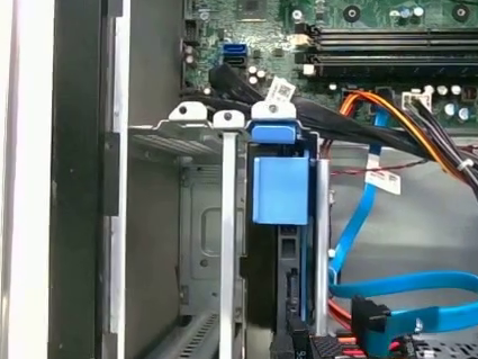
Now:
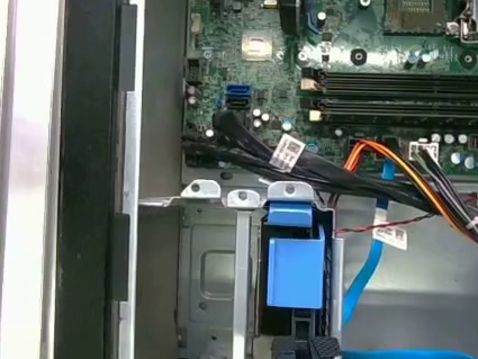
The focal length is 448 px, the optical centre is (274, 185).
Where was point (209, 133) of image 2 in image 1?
[207, 91]
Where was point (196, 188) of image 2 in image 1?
[183, 110]
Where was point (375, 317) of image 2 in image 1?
[373, 273]
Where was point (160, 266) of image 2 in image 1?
[159, 216]
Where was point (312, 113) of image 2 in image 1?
[305, 67]
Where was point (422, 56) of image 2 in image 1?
[415, 11]
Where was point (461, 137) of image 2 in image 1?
[455, 89]
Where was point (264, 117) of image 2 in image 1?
[260, 74]
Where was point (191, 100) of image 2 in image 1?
[189, 60]
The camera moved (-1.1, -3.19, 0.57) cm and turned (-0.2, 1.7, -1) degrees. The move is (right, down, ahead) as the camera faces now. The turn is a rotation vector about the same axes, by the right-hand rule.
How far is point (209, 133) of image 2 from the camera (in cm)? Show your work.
Same point in image 1: (207, 91)
Lens distortion: small
Corrected for the turn = (207, 91) rotated by (0.2, -1.7, 1) degrees = (195, 88)
Disparity in y = 88 - 133 = -45 px
Pixels from centre = 88 - 185 = -97 px
Depth = (focal length × move down - pixels from centre × move ahead) / disparity = (448 × (-3.19) - (-97) × 0.57) / (-45) = (-1429.12 - (-55.29)) / (-45) = -1373.83 / (-45) = 30.5 cm
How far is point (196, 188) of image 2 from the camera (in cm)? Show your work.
Same point in image 1: (183, 110)
Lens distortion: small
Corrected for the turn = (183, 110) rotated by (0.2, -1.7, 1) degrees = (170, 106)
Disparity in y = 106 - 188 = -82 px
Pixels from centre = 106 - 185 = -79 px
Depth = (focal length × move down - pixels from centre × move ahead) / disparity = (448 × (-3.19) - (-79) × 0.57) / (-82) = (-1429.12 - (-45.03)) / (-82) = -1384.09 / (-82) = 16.9 cm
